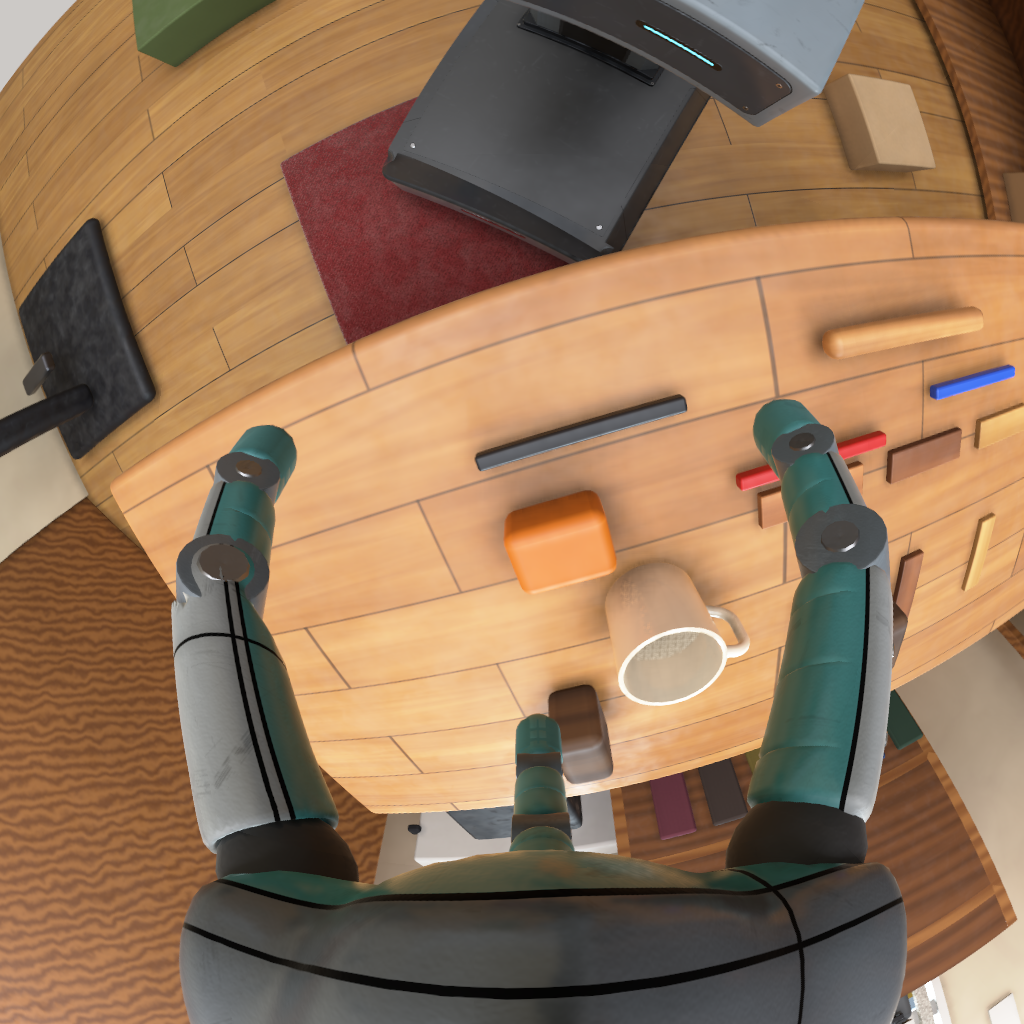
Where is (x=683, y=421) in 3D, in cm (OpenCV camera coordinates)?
(13.6, -7.2, 33.9)

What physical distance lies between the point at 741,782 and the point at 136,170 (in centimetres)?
231.7

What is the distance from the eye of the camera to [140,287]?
88.0 centimetres

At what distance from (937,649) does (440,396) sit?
809 mm

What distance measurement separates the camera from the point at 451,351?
319 mm

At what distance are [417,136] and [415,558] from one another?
702mm

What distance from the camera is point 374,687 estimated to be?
48.8 cm

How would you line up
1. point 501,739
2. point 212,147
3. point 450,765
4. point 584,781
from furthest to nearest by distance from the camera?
point 212,147
point 450,765
point 501,739
point 584,781

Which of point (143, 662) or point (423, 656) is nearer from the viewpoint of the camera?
point (423, 656)

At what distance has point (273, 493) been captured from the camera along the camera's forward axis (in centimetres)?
9.6

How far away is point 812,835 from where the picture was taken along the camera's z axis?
3.4 centimetres

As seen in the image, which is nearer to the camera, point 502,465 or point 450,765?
point 502,465

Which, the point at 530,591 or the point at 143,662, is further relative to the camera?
the point at 143,662

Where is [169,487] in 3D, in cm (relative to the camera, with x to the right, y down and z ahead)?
(-34.8, -2.5, 37.3)

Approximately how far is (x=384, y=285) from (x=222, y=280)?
46.4 centimetres

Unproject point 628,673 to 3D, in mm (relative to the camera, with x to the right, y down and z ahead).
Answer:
(101, 141, 372)

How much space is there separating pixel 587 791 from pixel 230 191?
148.7 centimetres

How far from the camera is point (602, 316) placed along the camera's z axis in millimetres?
304

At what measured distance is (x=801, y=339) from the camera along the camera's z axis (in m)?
0.30

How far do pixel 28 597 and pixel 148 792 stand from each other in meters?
0.70

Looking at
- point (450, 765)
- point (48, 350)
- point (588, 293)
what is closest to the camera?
point (588, 293)

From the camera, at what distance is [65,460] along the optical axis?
1094 mm

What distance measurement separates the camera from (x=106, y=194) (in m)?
0.72
